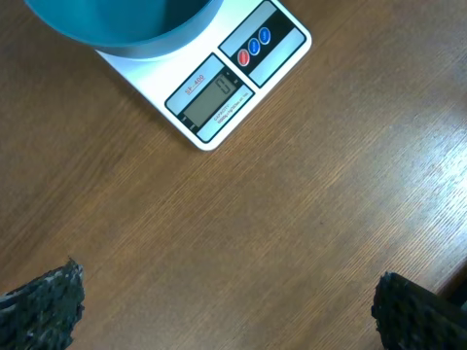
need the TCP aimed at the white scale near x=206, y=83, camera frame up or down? up
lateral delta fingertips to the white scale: left by 2.5cm
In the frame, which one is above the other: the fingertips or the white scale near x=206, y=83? the white scale near x=206, y=83
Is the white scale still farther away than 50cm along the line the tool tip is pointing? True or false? false
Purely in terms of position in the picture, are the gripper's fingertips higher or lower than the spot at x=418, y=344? higher
